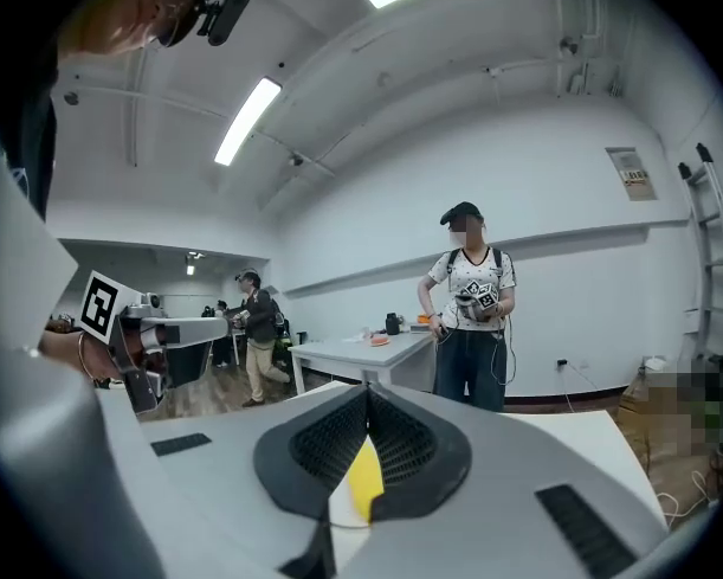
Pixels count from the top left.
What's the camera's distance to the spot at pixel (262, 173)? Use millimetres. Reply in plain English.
Relative to the camera, the spot at pixel (262, 173) sits at a depth of 2416 millimetres.
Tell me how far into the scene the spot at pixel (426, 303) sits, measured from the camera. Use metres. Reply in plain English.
From where the picture was taken, the spot at pixel (426, 303) is about 1.022 metres away.
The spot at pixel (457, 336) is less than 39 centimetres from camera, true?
no
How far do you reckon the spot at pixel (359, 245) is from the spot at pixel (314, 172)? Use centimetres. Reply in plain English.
The direct distance between the spot at pixel (359, 245) and the spot at pixel (314, 172) works out to 137.9 centimetres.
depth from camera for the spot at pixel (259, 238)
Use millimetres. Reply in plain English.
The spot at pixel (259, 238) has a depth from the camera of 3075 millimetres.
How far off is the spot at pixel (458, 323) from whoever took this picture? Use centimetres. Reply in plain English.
The distance from the camera to the spot at pixel (458, 323) is 84.9 centimetres.
